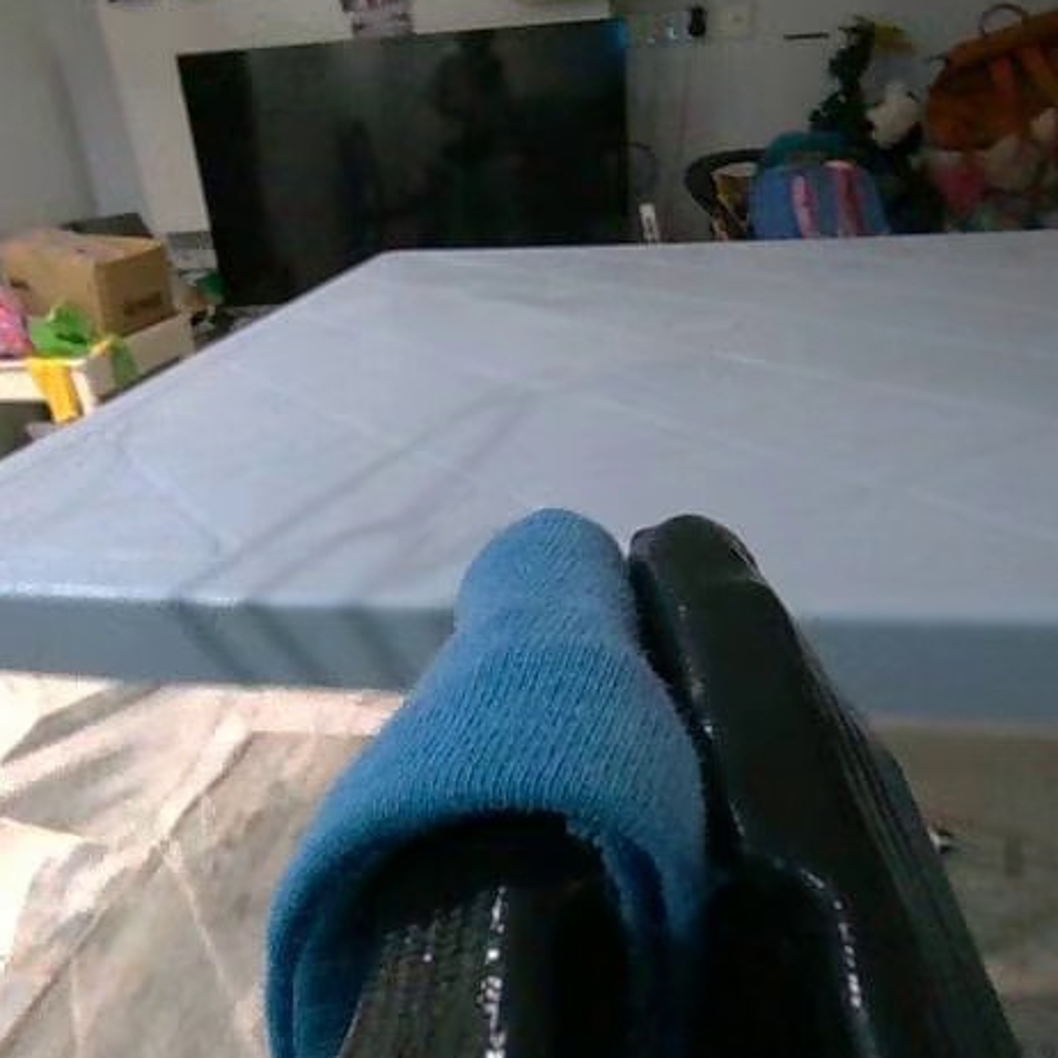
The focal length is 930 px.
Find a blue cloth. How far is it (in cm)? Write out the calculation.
Location: (541, 708)
Edges: (323, 804), (694, 762)
Apparent span = √((694 − 323)² + (804 − 762)²) = 373 px
Physical span ≈ 2.5 cm
Depth = focal length × physical span ÷ apparent span = 930 × 2.5 ÷ 373 = 6.2 cm
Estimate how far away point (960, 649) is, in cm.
30.0
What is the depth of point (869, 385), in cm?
49.3
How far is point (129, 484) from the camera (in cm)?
45.1
